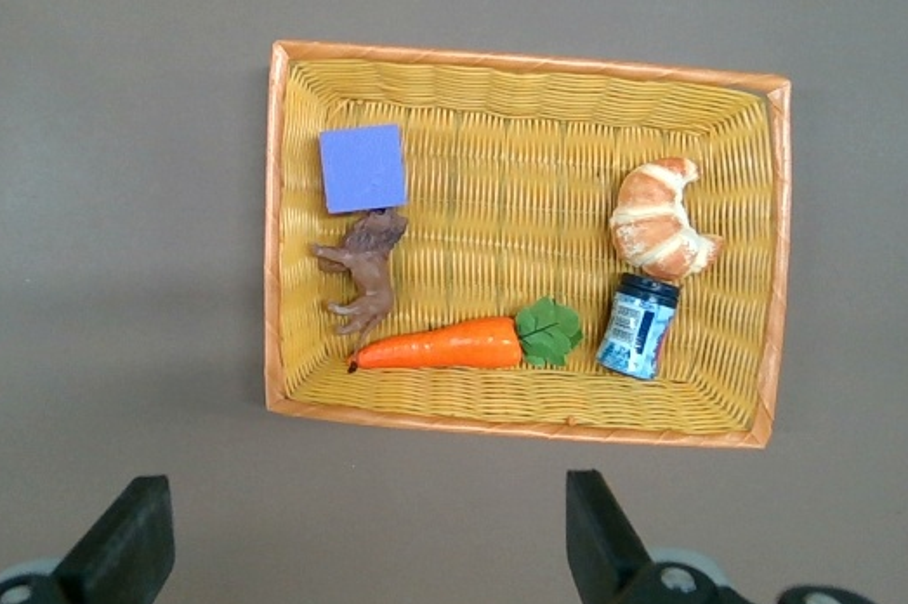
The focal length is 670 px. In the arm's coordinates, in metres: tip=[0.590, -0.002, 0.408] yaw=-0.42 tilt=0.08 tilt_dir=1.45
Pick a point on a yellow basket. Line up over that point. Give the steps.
Yellow basket: at (525, 63)
Spot straight below the gripper: (410, 292)
Error right in the picture: about 0.087 m
Error up in the picture: about 0.175 m
Picture right, in the arm's axes = (cos(yaw), sin(yaw)) = (cos(-0.42), sin(-0.42)) = (0.913, -0.408)
Picture up, in the arm's axes = (-sin(yaw), cos(yaw)) = (0.408, 0.913)
Move = error right * picture right + error up * picture up = 0.087 * (0.913, -0.408) + 0.175 * (0.408, 0.913) = (0.151, 0.124) m
Goal = tip + move = (0.590, -0.002) + (0.151, 0.124) = (0.741, 0.122) m
Distance to move = sqrt(0.151^2 + 0.124^2) = 0.195 m
Lined up before moving (within 0.02 m)? 0.195 >= 0.02, so no
